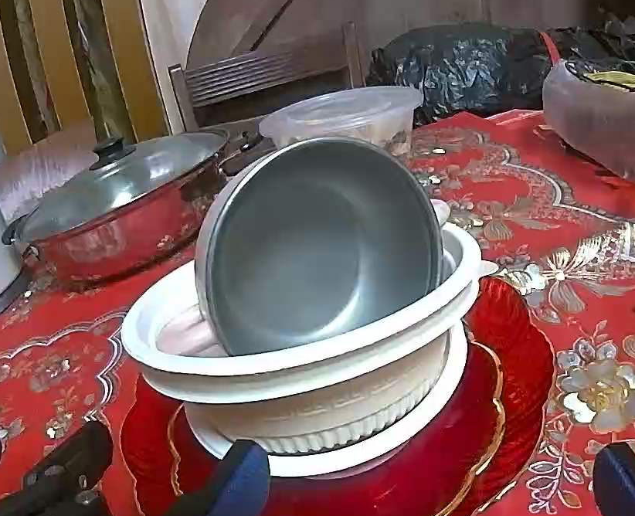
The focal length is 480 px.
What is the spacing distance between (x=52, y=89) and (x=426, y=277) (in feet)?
3.520

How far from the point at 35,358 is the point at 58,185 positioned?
750mm

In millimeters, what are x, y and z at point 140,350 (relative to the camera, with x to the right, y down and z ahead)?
(-63, 30, 155)

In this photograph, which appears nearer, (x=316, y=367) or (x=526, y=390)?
(x=316, y=367)

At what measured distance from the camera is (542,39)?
0.751 m

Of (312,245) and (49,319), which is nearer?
(312,245)

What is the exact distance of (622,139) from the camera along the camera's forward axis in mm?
358

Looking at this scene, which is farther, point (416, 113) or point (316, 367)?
point (416, 113)

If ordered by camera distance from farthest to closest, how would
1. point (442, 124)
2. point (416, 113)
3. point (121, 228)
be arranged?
point (416, 113) > point (442, 124) > point (121, 228)

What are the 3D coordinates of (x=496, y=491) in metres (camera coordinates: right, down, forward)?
(0.059, 0.080, 0.140)

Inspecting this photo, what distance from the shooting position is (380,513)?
0.160 meters

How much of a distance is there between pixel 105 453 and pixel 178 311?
0.243 ft

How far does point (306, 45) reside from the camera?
91.1 centimetres

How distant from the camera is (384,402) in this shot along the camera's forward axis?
0.158 meters

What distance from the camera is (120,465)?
24.6cm

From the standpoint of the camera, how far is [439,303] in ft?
0.462

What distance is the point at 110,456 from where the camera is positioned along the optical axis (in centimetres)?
16.2

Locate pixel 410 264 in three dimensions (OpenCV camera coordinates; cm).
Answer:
(4.1, 0.3, 20.7)

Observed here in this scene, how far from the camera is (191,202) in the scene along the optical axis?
460 mm

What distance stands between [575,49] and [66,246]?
0.849 metres

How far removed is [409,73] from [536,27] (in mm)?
602

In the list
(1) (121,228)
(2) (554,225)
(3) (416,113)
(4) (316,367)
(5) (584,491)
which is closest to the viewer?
(4) (316,367)

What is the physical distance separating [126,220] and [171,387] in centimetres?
30.6
